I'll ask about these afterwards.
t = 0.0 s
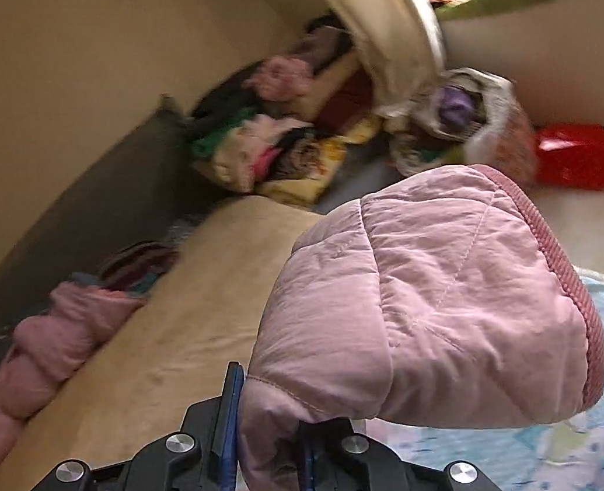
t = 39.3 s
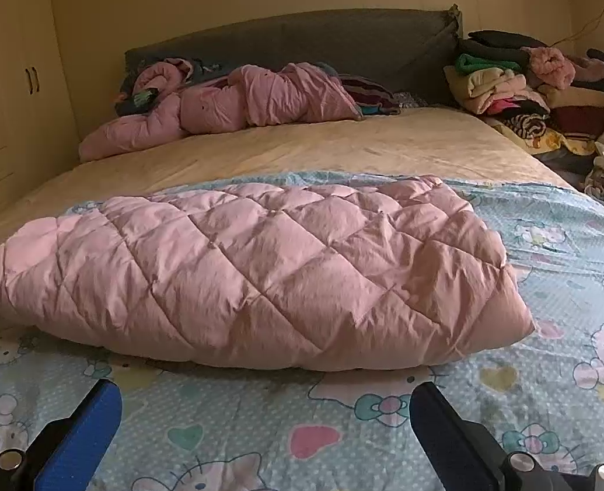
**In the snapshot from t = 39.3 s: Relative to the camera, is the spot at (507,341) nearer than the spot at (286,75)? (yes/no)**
Yes

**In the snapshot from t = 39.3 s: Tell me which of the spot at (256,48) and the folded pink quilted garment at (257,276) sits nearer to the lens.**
The folded pink quilted garment at (257,276)

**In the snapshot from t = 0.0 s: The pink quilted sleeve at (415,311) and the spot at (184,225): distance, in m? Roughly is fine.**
Roughly 1.72m

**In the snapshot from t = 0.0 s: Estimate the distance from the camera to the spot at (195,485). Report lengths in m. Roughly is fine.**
Roughly 0.06m

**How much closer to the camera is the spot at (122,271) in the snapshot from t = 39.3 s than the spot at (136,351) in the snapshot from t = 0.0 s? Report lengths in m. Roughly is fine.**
0.59m

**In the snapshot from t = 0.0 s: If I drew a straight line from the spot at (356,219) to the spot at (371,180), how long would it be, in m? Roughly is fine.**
Roughly 1.35m

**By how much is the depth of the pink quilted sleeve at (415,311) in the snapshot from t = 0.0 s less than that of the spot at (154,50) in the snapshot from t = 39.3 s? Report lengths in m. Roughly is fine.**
1.96m

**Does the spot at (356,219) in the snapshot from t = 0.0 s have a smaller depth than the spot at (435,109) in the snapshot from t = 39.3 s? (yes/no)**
Yes

